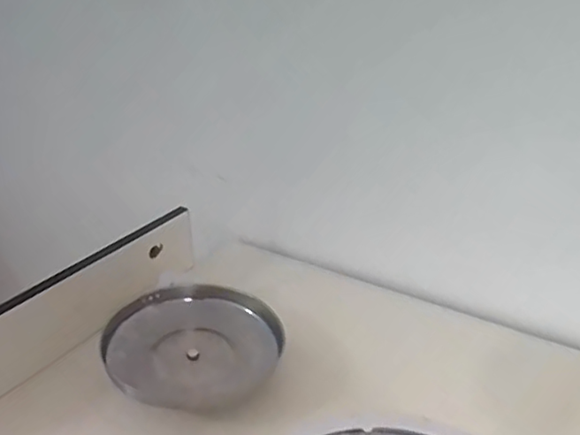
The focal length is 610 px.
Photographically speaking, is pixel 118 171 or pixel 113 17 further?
pixel 118 171

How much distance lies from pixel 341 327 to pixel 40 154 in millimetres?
952

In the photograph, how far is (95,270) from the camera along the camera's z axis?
71.1 cm

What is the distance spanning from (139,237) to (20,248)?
2.565 ft

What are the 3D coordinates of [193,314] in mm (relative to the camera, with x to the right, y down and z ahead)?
(-111, 111, 702)

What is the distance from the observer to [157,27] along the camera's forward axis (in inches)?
54.99

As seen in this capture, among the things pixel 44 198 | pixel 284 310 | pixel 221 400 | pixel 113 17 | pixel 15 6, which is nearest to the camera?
pixel 221 400

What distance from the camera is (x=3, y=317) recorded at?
61.8cm

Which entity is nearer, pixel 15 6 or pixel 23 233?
pixel 15 6

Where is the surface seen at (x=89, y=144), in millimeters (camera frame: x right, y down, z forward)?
(-472, -172, 1443)

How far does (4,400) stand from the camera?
0.63 m

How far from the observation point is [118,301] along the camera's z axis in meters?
0.74

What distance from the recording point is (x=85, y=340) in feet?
2.35

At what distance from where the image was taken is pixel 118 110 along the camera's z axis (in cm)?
147.2

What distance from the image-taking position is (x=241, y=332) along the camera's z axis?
68.8 centimetres

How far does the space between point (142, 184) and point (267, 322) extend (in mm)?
962

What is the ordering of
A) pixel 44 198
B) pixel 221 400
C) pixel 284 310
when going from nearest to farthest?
pixel 221 400
pixel 284 310
pixel 44 198

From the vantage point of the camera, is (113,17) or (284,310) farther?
(113,17)

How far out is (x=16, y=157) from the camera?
1.39 m

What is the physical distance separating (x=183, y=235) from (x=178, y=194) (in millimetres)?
828

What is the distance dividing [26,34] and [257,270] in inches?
29.39

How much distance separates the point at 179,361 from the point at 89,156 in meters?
0.93

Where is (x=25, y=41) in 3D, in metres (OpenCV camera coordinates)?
(-0.531, -0.354, 1.226)
